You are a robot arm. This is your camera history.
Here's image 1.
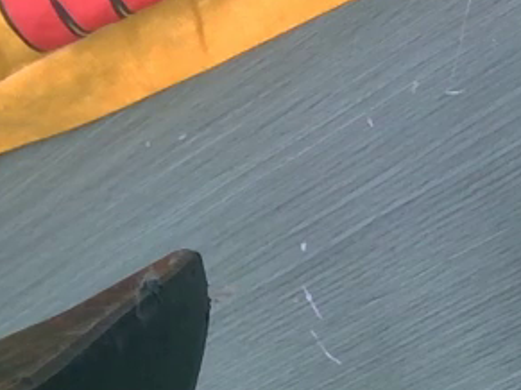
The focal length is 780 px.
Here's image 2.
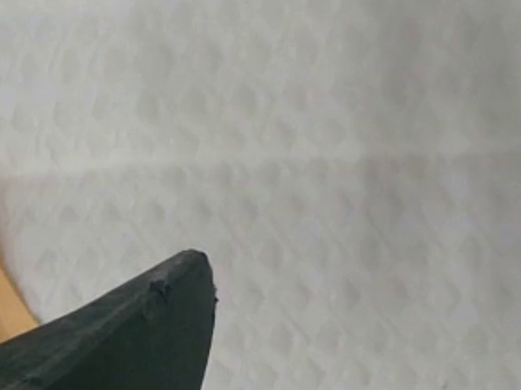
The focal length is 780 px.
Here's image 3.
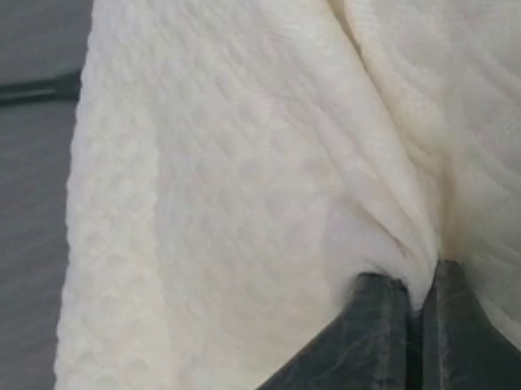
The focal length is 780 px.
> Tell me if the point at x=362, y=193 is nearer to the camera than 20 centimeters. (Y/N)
Y.
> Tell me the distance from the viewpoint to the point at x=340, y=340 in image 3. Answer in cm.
10.0 centimeters.
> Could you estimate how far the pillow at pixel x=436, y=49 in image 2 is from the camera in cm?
20.6 centimeters.
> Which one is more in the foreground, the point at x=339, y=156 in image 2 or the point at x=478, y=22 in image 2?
The point at x=478, y=22 in image 2.
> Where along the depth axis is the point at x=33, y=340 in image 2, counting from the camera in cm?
10.8 centimeters.
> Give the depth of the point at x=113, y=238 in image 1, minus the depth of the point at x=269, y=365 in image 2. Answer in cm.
15.7 centimeters.
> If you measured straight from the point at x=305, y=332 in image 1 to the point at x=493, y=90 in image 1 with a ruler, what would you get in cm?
13.2 centimeters.
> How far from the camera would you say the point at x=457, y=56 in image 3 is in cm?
11.7 centimeters.
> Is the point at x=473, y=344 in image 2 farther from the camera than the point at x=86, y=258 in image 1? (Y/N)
N.
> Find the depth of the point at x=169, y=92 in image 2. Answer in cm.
24.9 centimeters.
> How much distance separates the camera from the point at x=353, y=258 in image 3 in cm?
14.1 centimeters.
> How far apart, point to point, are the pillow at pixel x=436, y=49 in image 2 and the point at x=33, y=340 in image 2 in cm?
13.7 centimeters.
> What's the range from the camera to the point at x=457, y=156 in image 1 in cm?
31.3 centimeters.
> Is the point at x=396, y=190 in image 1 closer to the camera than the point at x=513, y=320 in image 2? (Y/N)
N.
